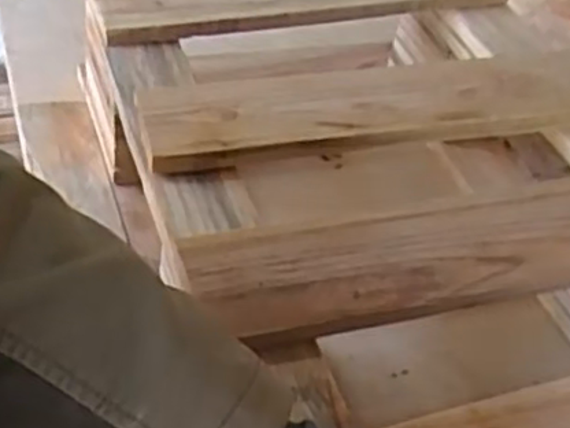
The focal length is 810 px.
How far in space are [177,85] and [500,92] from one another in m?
0.227

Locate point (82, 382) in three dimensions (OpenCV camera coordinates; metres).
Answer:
(-0.071, 0.059, 0.282)

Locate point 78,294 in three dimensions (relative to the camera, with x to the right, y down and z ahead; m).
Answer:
(-0.075, 0.029, 0.294)

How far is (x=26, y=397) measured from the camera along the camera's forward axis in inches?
11.04

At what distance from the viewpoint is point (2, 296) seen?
0.280m

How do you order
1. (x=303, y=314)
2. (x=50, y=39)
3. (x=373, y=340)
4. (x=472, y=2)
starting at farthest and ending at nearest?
1. (x=50, y=39)
2. (x=472, y=2)
3. (x=373, y=340)
4. (x=303, y=314)

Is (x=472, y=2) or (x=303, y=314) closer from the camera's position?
(x=303, y=314)

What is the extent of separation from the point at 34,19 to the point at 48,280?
0.610 metres

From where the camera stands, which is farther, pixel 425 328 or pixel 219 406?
pixel 425 328

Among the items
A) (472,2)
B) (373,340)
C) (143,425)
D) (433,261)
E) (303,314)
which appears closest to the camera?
(143,425)

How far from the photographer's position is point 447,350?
1.936 ft

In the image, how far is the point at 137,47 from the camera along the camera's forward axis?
596 mm

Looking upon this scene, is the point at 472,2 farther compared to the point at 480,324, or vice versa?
the point at 472,2

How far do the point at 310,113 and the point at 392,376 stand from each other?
189 mm

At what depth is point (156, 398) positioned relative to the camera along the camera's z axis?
28.1 centimetres

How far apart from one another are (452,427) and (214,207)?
0.191m

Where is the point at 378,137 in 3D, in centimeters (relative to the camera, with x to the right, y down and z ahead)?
(6.1, -4.9, 53.4)

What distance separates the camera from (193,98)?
546 millimetres

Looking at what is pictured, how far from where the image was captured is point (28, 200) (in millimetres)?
311

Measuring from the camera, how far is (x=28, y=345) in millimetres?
280

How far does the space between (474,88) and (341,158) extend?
0.159m

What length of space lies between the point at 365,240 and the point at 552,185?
5.45 inches

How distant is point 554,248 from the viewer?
47.5 centimetres
